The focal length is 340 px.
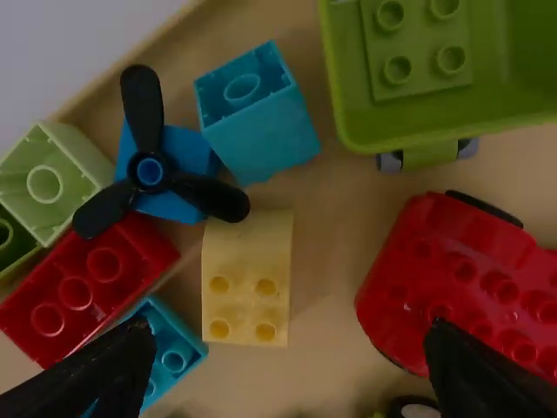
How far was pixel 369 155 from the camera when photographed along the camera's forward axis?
0.431 feet

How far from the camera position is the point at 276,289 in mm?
119

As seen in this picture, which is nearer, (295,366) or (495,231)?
(495,231)

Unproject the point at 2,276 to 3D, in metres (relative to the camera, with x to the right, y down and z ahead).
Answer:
(-0.102, 0.023, 0.121)

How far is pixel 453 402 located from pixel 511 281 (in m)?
0.05

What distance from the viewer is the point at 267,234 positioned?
121 millimetres

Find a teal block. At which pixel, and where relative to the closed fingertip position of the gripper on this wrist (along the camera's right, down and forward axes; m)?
(259, 117), offset (-0.009, -0.063, 0.010)

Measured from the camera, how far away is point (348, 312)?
0.14 m

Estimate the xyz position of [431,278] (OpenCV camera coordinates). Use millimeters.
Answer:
(48, 22, 111)

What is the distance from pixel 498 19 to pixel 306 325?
0.421 feet

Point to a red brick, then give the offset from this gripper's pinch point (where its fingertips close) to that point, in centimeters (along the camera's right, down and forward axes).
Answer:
(82, 292), offset (-7.6, -0.5, 3.1)

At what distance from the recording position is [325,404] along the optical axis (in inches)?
5.85

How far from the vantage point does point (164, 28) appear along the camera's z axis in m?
0.12

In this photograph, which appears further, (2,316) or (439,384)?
(2,316)

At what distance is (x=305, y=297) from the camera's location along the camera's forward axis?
14.2 cm

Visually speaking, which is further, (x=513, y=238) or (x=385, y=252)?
(x=385, y=252)

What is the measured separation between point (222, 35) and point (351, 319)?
0.12m

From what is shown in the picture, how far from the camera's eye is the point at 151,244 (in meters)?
0.13

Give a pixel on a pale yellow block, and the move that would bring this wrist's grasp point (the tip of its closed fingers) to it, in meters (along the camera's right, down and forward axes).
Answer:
(246,279), offset (-0.014, -0.011, 0.024)

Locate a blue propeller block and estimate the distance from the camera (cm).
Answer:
(150, 171), 11.1 cm

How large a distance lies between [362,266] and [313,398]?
0.06 metres
